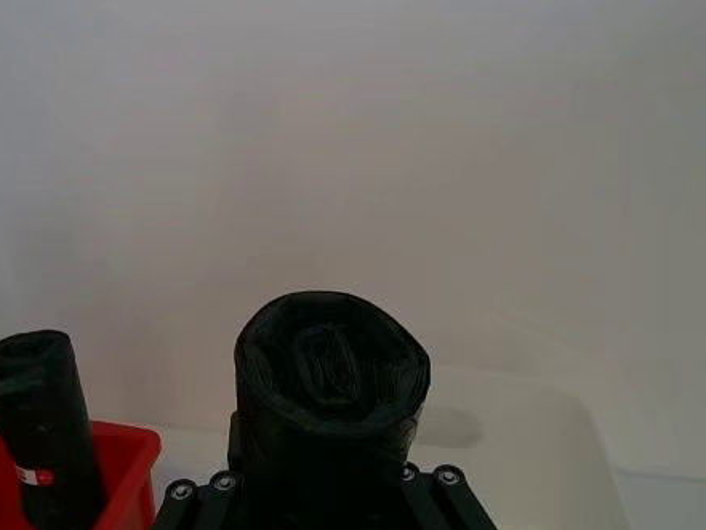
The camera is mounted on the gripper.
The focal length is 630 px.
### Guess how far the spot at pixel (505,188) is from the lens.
41.9 cm

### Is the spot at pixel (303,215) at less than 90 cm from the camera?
yep

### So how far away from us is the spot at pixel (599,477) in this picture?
33.6 cm

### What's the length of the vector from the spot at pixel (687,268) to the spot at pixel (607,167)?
8.7 cm

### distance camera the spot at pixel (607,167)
40.7 cm

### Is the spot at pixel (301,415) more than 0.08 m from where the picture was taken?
yep

